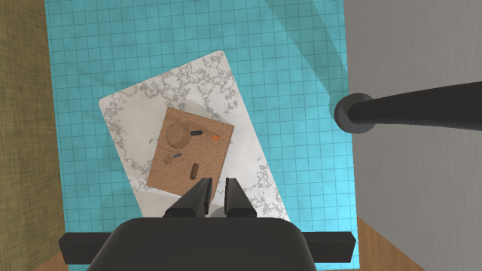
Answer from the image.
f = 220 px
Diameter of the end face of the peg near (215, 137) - 1 cm
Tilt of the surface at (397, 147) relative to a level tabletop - 90 deg
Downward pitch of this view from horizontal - 87 deg
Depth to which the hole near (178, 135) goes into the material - 1 cm
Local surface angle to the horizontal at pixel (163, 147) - 0 deg
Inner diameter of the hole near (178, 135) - 5 cm
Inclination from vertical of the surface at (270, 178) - 86 deg
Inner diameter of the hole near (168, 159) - 2 cm
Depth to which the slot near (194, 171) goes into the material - 3 cm
